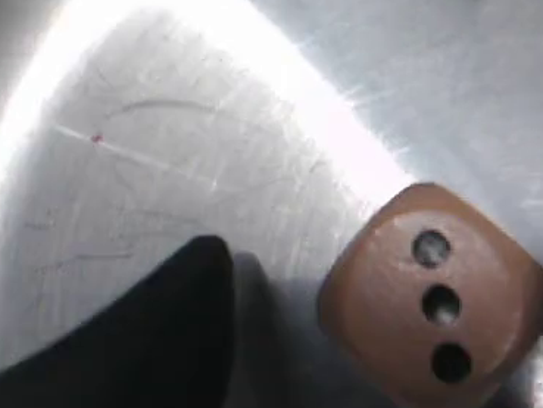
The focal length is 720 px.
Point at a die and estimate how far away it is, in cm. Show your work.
Location: (431, 301)
Opposite edges: (368, 379), (499, 228)
Apparent size = sqrt((499 - 368)**2 + (379 - 228)**2) = 200 px
Actual size ~ 3.0 cm
Depth = focal length * actual size / apparent size = 720 * 3.0 / 200 = 10.8 cm
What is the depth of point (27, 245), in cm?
13.8
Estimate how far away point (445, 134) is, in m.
0.14
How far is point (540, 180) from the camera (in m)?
0.13
